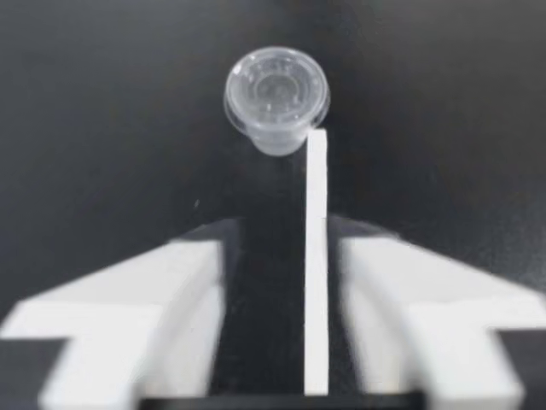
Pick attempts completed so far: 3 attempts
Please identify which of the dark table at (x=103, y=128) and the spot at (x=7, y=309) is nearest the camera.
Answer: the spot at (x=7, y=309)
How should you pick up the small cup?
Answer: Grip it gently around its sides so the thin plastic doesn't get crushed.
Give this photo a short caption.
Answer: Lidded cup and white strip on a dark surface
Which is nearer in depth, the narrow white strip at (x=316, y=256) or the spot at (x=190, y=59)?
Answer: the narrow white strip at (x=316, y=256)
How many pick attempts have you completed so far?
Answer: I have completed 3 attempts so far.
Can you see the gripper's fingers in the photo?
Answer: Yes, both of them.
